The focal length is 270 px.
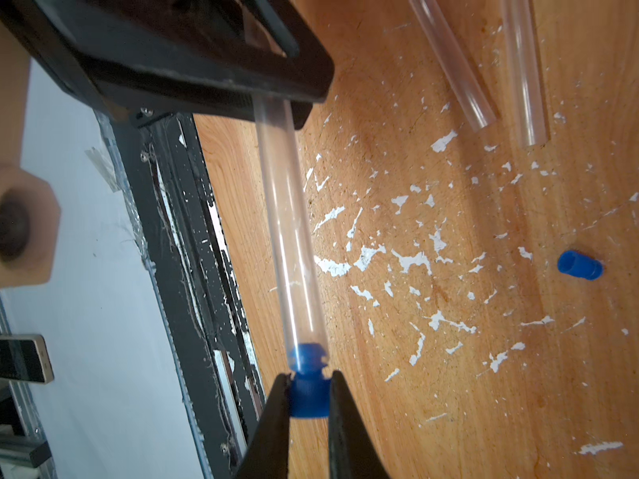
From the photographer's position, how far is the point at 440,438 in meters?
0.260

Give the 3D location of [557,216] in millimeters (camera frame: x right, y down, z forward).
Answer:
(177, -16, 206)

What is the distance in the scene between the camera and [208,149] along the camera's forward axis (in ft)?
0.930

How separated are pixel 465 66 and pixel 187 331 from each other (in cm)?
38.4

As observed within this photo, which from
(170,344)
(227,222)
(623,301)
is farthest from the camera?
(170,344)

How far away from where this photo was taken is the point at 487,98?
206 millimetres

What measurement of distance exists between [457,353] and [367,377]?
0.087 metres

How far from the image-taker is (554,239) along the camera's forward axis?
209mm

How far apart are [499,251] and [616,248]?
7.0 cm

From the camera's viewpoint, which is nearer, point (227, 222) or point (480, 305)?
point (480, 305)

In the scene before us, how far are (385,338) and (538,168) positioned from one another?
0.178 metres

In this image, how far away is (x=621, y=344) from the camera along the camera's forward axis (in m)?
0.208

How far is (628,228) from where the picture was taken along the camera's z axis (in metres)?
0.196

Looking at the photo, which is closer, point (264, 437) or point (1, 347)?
point (264, 437)

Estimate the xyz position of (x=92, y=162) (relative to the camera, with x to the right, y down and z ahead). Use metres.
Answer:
(-0.296, -0.093, 0.336)

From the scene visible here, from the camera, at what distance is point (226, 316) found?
31.6 centimetres

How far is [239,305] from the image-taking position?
0.308 metres

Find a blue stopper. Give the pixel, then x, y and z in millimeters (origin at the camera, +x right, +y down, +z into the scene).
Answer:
(309, 398), at (-3, 44, 81)
